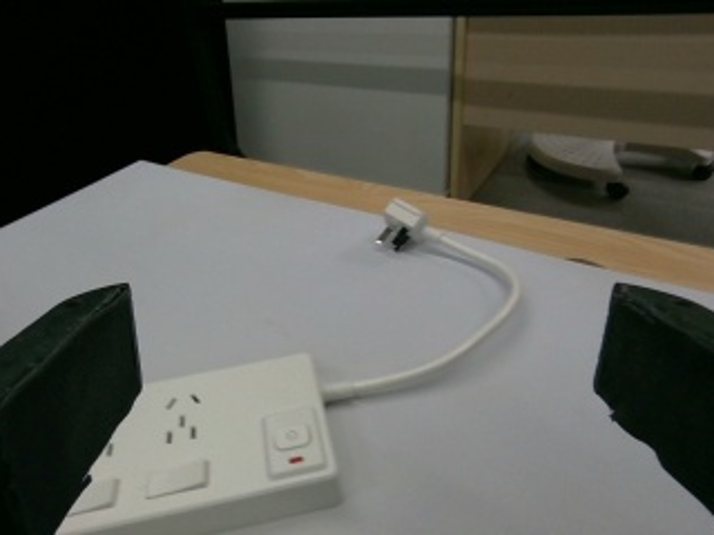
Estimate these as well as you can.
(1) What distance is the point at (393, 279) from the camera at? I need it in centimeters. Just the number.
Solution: 38.8
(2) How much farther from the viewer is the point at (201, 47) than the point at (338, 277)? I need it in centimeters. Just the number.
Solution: 104.1
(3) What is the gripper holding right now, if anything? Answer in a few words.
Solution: Nothing, it's empty
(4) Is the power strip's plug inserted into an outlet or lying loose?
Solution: The plug is lying loose on the table.
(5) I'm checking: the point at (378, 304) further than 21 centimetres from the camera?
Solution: Yep.
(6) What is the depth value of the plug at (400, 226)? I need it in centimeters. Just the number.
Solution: 41.0
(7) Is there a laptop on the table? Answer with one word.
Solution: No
